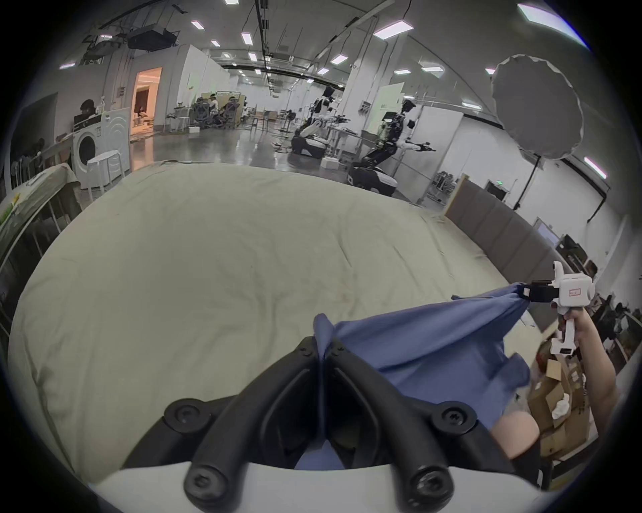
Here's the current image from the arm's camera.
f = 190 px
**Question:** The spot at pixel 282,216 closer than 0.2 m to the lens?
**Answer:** No

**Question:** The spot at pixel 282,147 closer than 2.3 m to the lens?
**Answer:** No

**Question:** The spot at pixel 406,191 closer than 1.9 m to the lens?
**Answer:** No

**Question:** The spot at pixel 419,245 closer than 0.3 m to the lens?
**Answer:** No

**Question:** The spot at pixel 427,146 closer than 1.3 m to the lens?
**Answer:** No

